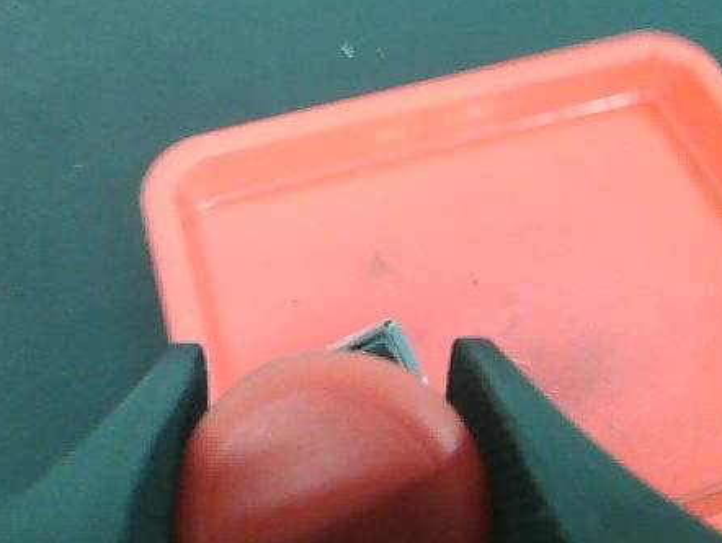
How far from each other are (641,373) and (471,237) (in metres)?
0.11

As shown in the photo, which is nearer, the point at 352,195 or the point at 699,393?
the point at 699,393

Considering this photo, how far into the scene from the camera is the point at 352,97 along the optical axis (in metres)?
0.48

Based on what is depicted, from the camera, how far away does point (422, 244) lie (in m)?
0.44

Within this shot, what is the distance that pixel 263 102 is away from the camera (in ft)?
1.57

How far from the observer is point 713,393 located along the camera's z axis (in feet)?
1.33

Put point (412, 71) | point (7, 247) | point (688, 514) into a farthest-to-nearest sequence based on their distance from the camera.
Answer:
point (412, 71)
point (7, 247)
point (688, 514)

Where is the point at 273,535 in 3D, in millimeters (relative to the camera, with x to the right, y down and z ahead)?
(-8, 23, 73)

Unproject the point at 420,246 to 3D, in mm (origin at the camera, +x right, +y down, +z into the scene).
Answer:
(32, -14, 436)

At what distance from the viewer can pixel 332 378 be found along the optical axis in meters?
0.10

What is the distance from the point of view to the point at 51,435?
1.258ft

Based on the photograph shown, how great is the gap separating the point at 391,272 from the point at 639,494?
1.147 feet

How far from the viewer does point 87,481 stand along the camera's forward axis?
8.3 centimetres

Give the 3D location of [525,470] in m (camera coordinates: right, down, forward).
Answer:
(0.017, 0.020, 0.085)

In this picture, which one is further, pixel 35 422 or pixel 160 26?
pixel 160 26

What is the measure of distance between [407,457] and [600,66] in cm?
42.2

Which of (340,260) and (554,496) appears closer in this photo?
(554,496)

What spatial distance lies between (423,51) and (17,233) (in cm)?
26.5

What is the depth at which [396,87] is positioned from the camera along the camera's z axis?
1.600ft

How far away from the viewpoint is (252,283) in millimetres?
422

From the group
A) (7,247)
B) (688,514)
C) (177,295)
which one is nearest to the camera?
(688,514)

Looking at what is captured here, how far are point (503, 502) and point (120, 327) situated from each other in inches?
13.79

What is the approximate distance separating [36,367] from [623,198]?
32.3 centimetres
